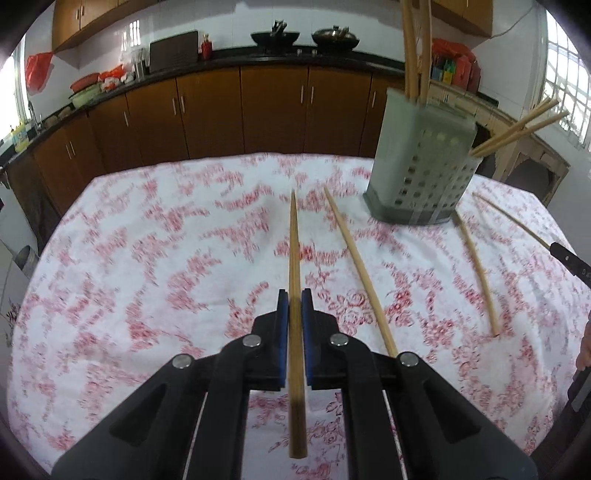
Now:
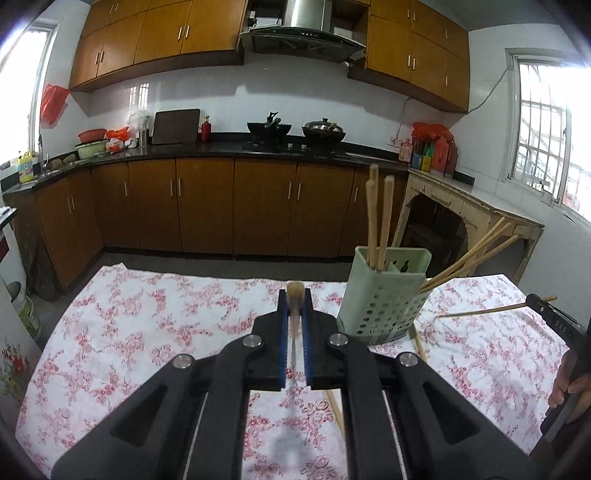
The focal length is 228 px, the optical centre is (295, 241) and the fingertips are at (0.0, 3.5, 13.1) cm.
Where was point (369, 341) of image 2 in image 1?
[410, 220]
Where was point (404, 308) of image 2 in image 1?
[451, 175]
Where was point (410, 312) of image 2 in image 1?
[457, 185]
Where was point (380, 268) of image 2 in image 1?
[424, 101]
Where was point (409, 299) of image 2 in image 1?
[457, 163]
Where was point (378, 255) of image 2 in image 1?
[420, 85]
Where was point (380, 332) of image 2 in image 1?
[422, 207]
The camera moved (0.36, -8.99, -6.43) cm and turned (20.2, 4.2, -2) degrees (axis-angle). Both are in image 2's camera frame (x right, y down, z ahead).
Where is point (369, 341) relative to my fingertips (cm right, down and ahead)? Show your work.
In image 1: (410, 220)
Lens distortion: too large to triangulate
Depth ≈ 31.7 cm
Right of the camera ≈ 11.6 cm
Down from the camera ≈ 15.7 cm
Offset = (right, down, depth) - fingertips = (11.6, 15.7, 31.7) - (0.0, 3.5, 13.1) = (11.6, 12.2, 18.6) cm
Is that point where the fingertips would close? no
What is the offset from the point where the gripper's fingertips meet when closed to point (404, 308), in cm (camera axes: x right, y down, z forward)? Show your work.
In image 1: (451, 175)
Lens distortion: too large to triangulate
Depth ≈ 28.8 cm
Right of the camera ≈ 15.7 cm
Down from the camera ≈ 9.6 cm
Offset = (right, down, depth) - fingertips = (15.7, 9.6, 28.8) - (0.0, 3.5, 13.1) = (15.7, 6.1, 15.7) cm
Is that point where the fingertips would close? no
